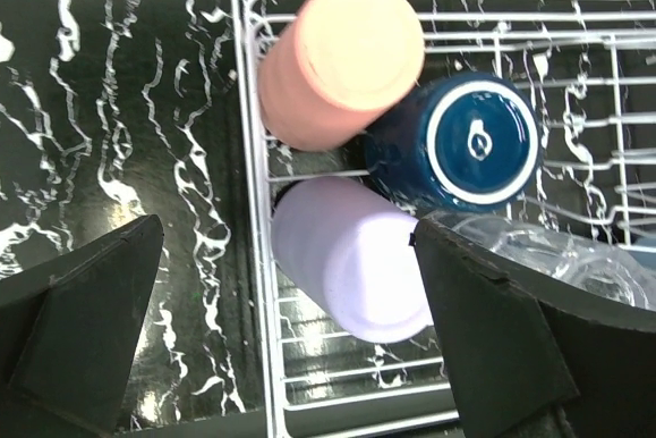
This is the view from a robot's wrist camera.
Of the blue cup at x=458, y=145 and the rack, the one in front from the camera's view is the blue cup.
The length of the blue cup at x=458, y=145 is about 11.2 cm.
The true width of the blue cup at x=458, y=145 is 7.6 cm.
The salmon-pink cup at x=347, y=58 appears at a camera distance of 19.5 cm.
